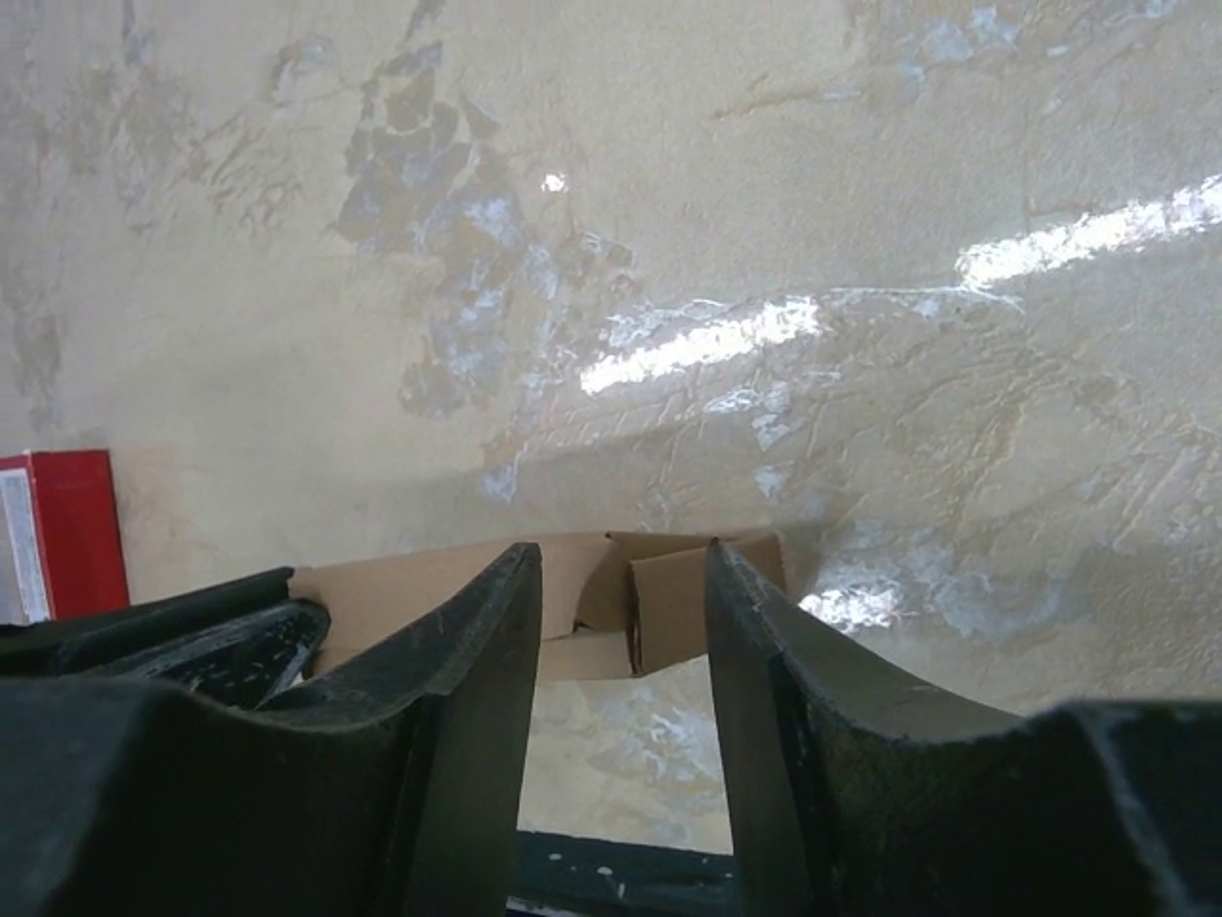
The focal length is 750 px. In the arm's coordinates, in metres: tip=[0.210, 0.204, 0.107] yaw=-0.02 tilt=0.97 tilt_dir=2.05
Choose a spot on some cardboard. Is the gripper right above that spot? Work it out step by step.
Cardboard: pixel (621, 591)
Where the gripper would land: (803, 512)
Offset right in the image ~ -0.009 m
Offset up in the image ~ -0.010 m
Image right, in the arm's axes = (cos(yaw), sin(yaw)) = (cos(-0.02), sin(-0.02)) = (1.000, -0.020)
Image up, in the arm's axes = (-sin(yaw), cos(yaw)) = (0.020, 1.000)
Move = offset right * image right + offset up * image up = -0.009 * (1.000, -0.020) + (-0.010) * (0.020, 1.000) = (-0.009, -0.010) m
Target = tip + move = (0.210, 0.204) + (-0.009, -0.010) = (0.201, 0.194) m
Length of the move = sqrt((-0.009)**2 + (-0.010)**2) = 0.013 m
Lined up (within 0.02 m)? 0.013 < 0.02, so yes
